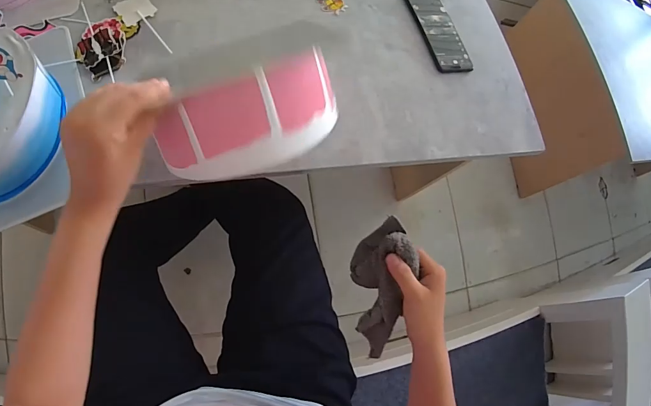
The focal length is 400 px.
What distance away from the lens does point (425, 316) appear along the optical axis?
387mm

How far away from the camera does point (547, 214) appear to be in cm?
120.3

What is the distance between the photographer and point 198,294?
86.7 cm

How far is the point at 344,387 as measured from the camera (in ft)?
1.702

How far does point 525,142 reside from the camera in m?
0.581

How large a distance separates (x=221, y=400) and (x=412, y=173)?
30.48 inches

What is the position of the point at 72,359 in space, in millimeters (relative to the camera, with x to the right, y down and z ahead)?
(-197, 132, 252)

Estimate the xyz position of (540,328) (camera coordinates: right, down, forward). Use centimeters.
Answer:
(49.6, 27.7, 75.8)

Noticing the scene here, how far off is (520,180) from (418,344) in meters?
0.908

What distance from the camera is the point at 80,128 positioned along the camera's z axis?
232mm

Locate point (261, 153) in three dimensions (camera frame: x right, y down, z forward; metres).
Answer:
(-0.051, -0.040, 0.313)

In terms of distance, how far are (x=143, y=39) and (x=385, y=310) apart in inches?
17.88

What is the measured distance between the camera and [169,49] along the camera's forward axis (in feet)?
1.511

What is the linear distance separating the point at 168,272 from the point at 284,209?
1.272ft

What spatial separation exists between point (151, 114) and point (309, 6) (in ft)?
1.220

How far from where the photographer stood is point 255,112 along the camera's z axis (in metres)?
0.293

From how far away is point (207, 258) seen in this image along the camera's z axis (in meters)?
0.871
